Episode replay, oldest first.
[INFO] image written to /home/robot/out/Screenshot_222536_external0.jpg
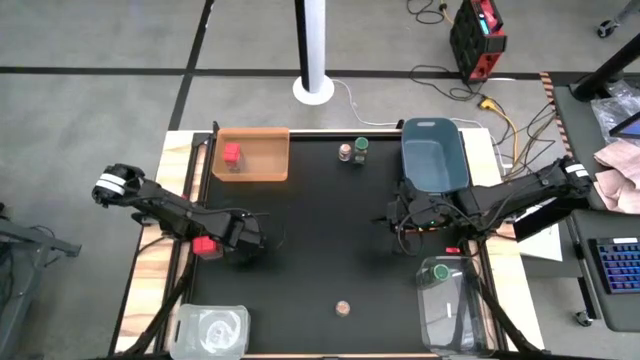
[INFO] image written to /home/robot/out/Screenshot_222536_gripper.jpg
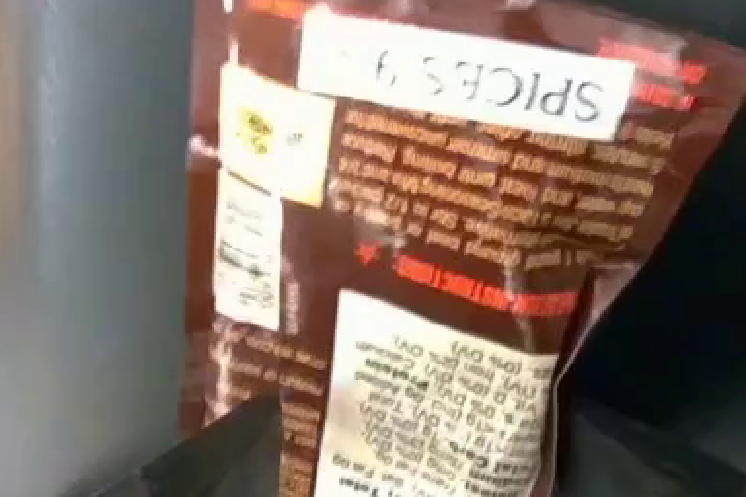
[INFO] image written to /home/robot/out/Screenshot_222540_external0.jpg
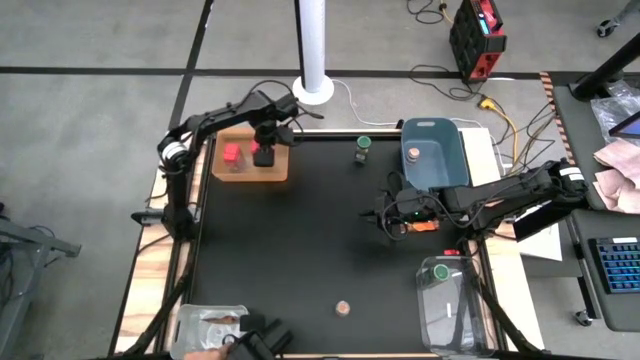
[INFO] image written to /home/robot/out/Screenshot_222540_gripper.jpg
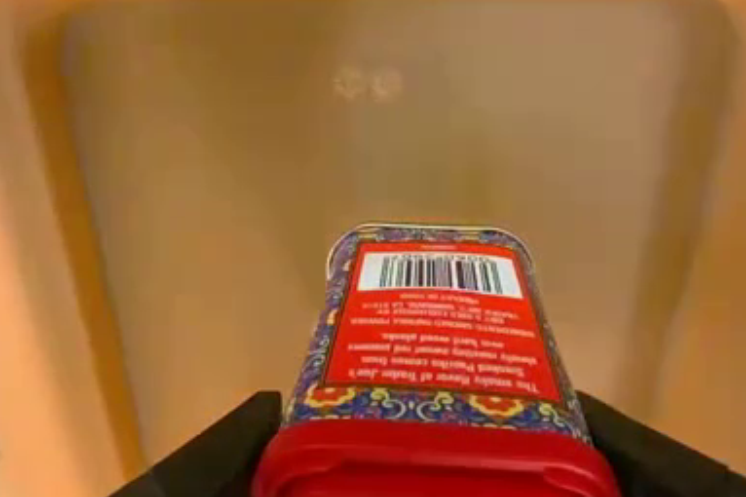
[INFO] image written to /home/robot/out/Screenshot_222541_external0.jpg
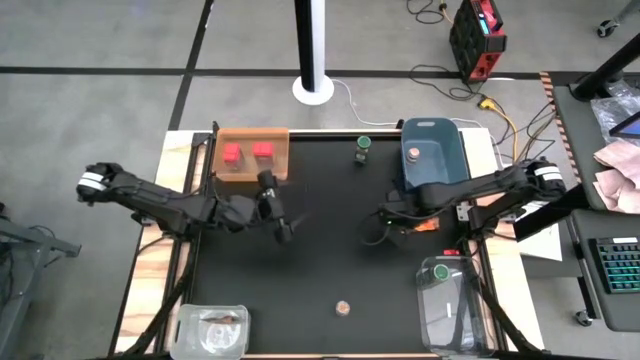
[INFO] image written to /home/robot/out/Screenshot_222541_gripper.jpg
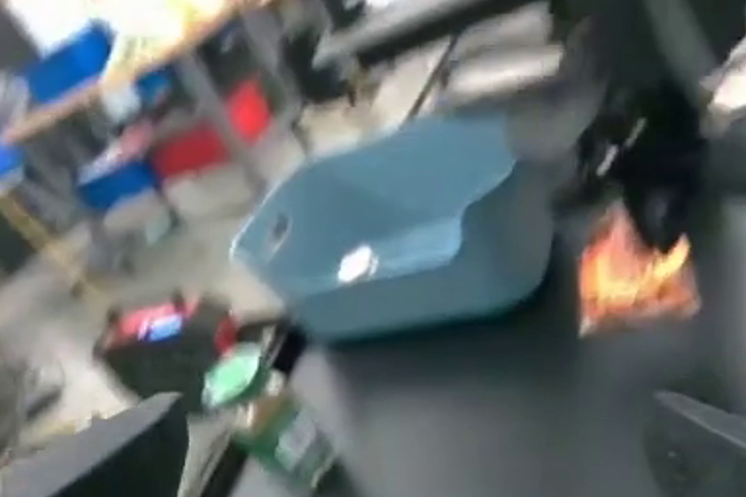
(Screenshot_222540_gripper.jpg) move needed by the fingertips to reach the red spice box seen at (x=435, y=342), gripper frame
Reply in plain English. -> Looks like 0.0 in right, 0.7 in up and 0.3 in back.
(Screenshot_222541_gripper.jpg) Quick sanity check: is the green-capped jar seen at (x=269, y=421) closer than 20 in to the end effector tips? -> yes
